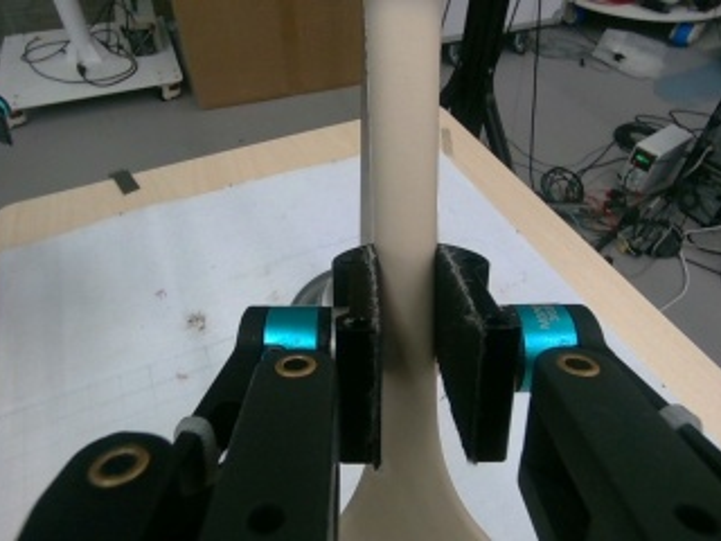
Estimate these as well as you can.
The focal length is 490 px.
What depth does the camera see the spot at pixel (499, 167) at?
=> 61.8 centimetres
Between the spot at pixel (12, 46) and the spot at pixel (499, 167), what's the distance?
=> 231.9 centimetres
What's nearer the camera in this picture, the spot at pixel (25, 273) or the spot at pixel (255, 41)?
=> the spot at pixel (25, 273)
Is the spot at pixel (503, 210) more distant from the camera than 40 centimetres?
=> yes
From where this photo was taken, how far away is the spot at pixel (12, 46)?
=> 203.6 centimetres
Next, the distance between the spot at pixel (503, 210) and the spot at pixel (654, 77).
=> 211.3 centimetres
